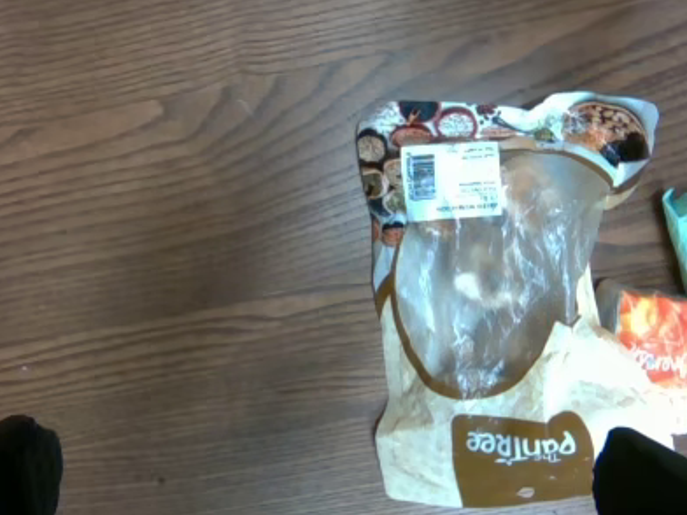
<question>Estimate depth: pixel (624, 247). Measure in centimetres. Roughly is fine.</question>
<answer>33</answer>
<question>Estimate the camera's range to pixel (221, 309). Measure in centimetres. Roughly is fine.</question>
<answer>33</answer>
<question>Is the separation between pixel (20, 393) and the camera under 80 centimetres? True or false?</question>
<answer>true</answer>
<question>depth of pixel (649, 153)
Measure in centimetres. Roughly is fine.</question>
<answer>28</answer>
<question>Pixel (600, 141) is how far from the camera? Measure in centimetres. Roughly is fine.</question>
<answer>28</answer>
<question>How far is it from pixel (624, 247) over to pixel (600, 141)? Measure in centimetres. Roughly is fine.</question>
<answer>8</answer>
<question>What distance separates pixel (200, 42) from the camera? Measure in centimetres. Roughly is fine.</question>
<answer>31</answer>
